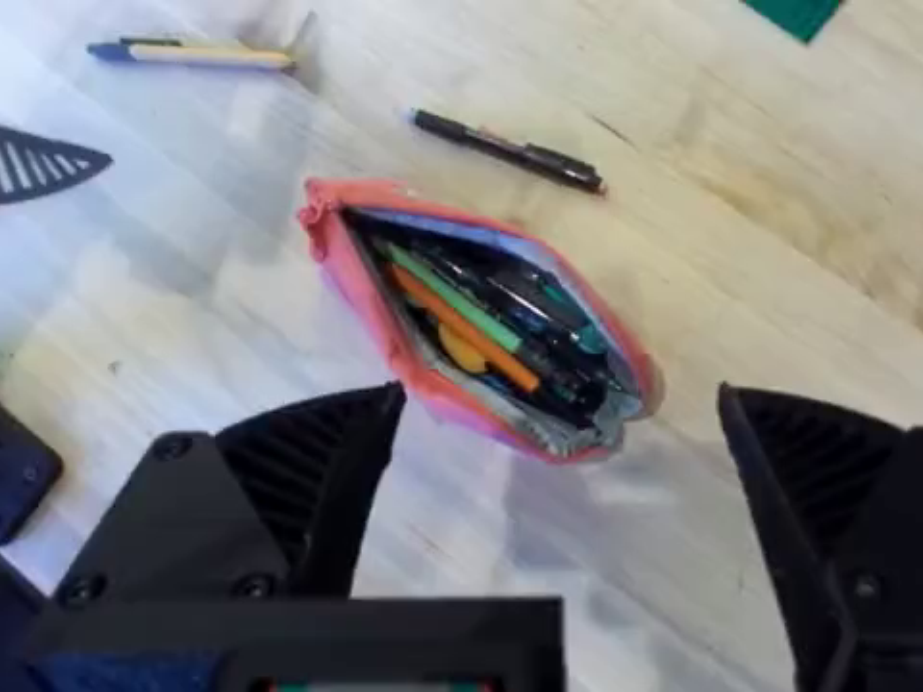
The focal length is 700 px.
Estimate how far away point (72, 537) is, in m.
0.451
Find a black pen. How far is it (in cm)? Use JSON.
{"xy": [510, 147], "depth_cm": 44.4}
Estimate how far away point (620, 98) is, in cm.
44.7
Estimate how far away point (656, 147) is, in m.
0.441
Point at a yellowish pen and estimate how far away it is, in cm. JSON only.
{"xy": [191, 52], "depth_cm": 47.6}
